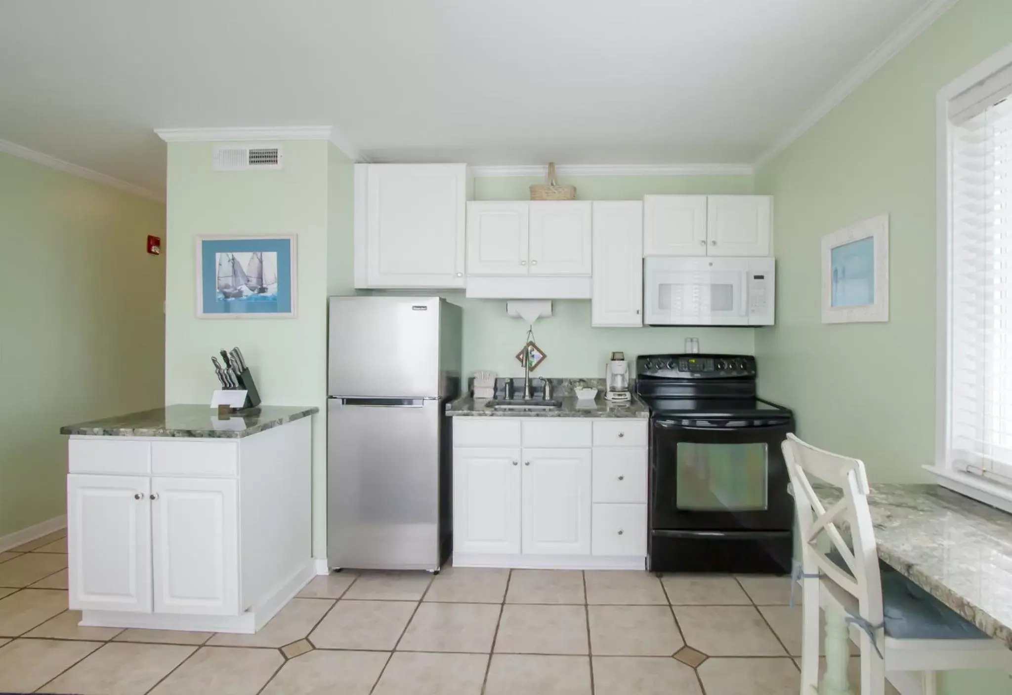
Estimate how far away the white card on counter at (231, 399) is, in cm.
271.5
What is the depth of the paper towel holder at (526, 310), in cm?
341.4
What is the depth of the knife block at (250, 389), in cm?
280.7
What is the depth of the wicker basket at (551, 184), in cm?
324.0
